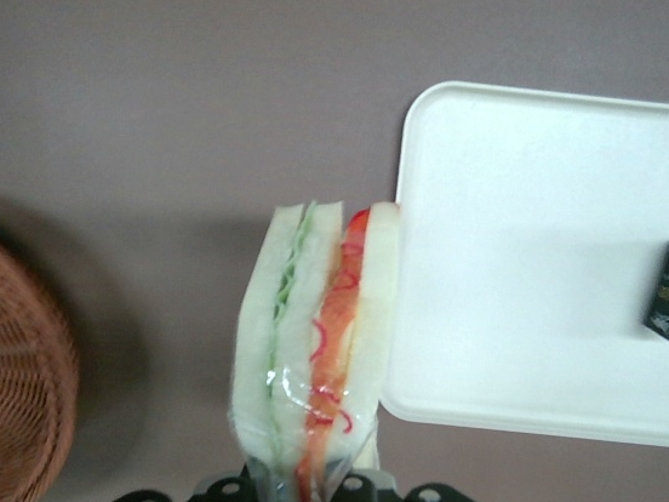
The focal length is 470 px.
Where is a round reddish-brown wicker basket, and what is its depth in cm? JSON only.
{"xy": [27, 372], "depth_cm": 39.4}
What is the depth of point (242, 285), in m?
0.386
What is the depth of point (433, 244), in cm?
36.9
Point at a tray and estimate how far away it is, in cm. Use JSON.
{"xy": [544, 201], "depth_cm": 35.7}
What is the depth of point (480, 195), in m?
0.358
